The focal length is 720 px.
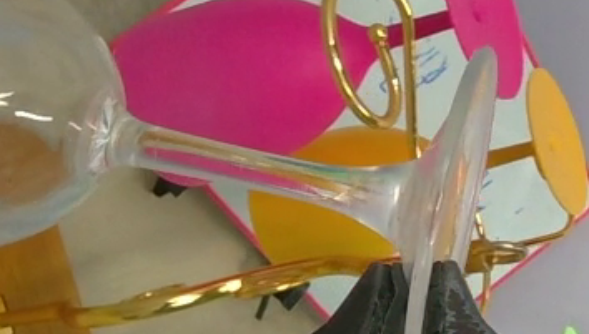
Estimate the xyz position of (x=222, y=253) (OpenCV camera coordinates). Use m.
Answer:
(-0.057, 0.074, 0.641)

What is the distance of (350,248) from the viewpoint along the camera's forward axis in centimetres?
34.4

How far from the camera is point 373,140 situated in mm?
371

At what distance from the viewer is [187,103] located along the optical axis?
0.324 m

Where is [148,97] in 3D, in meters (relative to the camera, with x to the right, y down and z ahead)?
(-0.060, -0.031, 0.331)

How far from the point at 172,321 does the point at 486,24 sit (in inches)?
15.40

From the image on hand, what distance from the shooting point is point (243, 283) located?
355mm

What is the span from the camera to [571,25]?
2.280 ft

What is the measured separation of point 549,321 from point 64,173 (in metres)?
0.693

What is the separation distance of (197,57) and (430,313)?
0.231 m

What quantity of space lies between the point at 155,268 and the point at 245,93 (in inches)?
11.67

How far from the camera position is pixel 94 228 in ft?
1.790

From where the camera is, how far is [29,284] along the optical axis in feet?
1.563

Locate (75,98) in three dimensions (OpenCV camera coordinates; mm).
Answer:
(-45, -15, 166)

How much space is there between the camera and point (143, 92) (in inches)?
13.09

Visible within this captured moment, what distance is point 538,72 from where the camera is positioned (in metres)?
0.334
